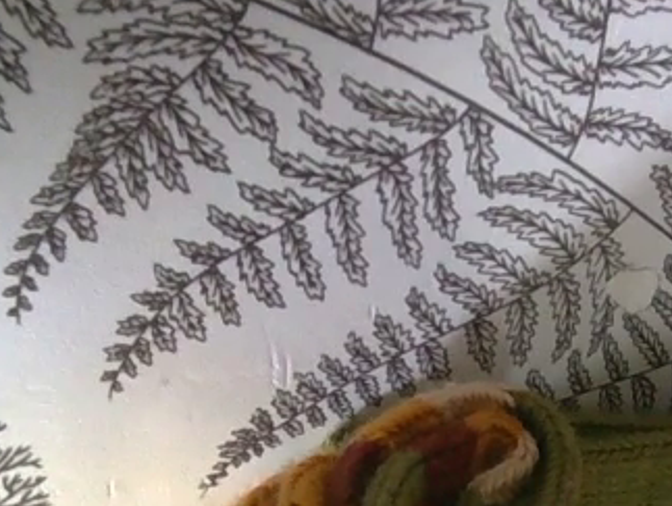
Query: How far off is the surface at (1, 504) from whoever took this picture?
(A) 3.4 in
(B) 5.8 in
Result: A
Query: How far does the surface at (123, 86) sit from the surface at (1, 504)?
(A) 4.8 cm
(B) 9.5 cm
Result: A
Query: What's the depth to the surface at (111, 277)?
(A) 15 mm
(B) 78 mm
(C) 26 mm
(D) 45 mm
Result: B
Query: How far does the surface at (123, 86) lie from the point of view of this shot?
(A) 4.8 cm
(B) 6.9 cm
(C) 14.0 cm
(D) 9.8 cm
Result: B
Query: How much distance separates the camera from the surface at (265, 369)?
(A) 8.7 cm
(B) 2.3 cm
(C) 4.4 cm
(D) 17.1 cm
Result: A
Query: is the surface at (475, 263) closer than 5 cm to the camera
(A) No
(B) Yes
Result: A
